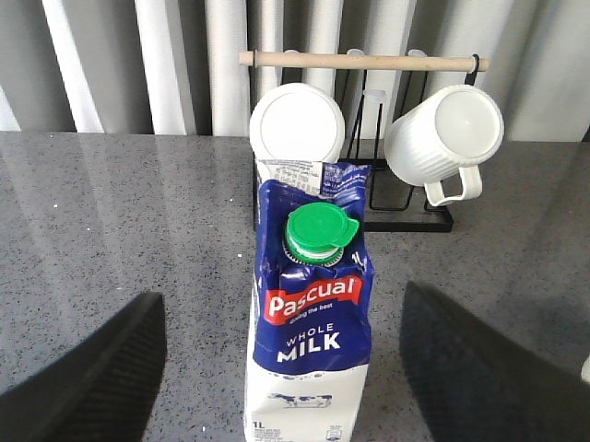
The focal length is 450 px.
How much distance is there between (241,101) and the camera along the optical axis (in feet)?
1.987

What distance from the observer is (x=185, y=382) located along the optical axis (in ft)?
1.166

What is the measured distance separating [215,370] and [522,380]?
328mm

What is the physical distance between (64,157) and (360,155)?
0.385m

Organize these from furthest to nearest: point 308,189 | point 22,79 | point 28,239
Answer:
point 22,79
point 28,239
point 308,189

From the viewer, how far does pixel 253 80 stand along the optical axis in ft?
1.919

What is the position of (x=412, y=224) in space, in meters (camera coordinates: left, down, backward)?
(-0.129, 0.026, -0.500)

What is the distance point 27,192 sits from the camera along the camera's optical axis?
20.62 inches

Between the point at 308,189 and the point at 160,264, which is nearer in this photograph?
the point at 308,189

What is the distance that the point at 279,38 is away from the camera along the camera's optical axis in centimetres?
54.6

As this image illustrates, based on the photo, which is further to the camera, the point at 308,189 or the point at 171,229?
the point at 171,229

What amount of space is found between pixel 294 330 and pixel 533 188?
47.9cm

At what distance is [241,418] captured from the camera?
335 millimetres

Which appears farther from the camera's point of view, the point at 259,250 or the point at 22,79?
the point at 22,79

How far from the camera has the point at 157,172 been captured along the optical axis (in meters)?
0.565

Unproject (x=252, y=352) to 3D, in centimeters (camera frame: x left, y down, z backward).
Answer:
(2.3, 8.1, -24.2)

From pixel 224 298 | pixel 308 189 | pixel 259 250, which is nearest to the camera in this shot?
pixel 259 250

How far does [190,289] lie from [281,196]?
0.232 m

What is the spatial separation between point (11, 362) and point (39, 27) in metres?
0.415

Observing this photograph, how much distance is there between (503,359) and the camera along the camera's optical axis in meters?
0.077

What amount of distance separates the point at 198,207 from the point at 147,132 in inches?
8.31

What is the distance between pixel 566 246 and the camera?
1.647 ft

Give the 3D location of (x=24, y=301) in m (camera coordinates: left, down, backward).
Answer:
(0.242, 0.090, -0.407)
